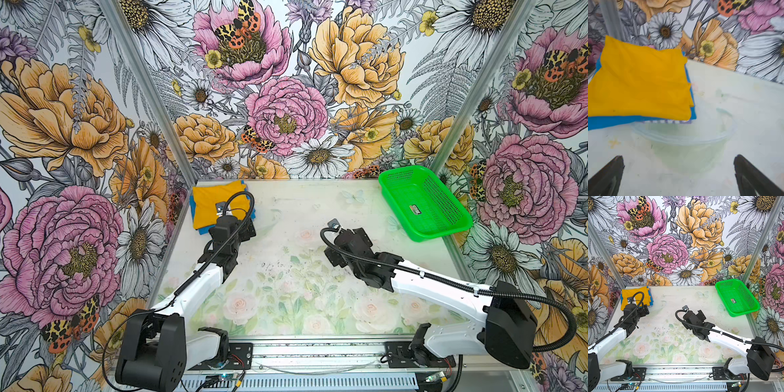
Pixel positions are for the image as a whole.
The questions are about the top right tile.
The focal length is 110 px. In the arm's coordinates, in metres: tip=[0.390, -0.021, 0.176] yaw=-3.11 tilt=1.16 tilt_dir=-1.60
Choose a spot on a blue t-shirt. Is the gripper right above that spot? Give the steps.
Blue t-shirt: at (603, 123)
Going straight down, the gripper lands at: (666, 183)
Offset right in the picture: about -0.132 m
Offset up in the picture: about 0.088 m
Picture right, in the arm's axes = (cos(yaw), sin(yaw)) = (cos(-3.11), sin(-3.11)) = (-1.000, -0.032)
Picture up, in the arm's axes = (-sin(yaw), cos(yaw)) = (0.032, -1.000)
Move = offset right * picture right + offset up * picture up = -0.132 * (-1.000, -0.032) + 0.088 * (0.032, -1.000) = (0.135, -0.084) m
New position = tip + move = (0.390, -0.021) + (0.135, -0.084) = (0.525, -0.105) m
Length of the move = sqrt(0.135^2 + (-0.084)^2) = 0.159 m
Lined up (within 0.02 m)? 0.159 >= 0.02, so no
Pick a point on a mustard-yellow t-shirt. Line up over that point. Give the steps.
Mustard-yellow t-shirt: at (635, 82)
Going straight down, the gripper lands at: (666, 183)
Offset right in the picture: about -0.084 m
Offset up in the picture: about 0.168 m
Picture right, in the arm's axes = (cos(yaw), sin(yaw)) = (cos(-3.11), sin(-3.11)) = (-1.000, -0.032)
Picture up, in the arm's axes = (-sin(yaw), cos(yaw)) = (0.032, -1.000)
Move = offset right * picture right + offset up * picture up = -0.084 * (-1.000, -0.032) + 0.168 * (0.032, -1.000) = (0.089, -0.165) m
New position = tip + move = (0.390, -0.021) + (0.089, -0.165) = (0.479, -0.186) m
Length of the move = sqrt(0.089^2 + (-0.165)^2) = 0.187 m
Lined up before the move (within 0.02 m)? 0.187 >= 0.02, so no
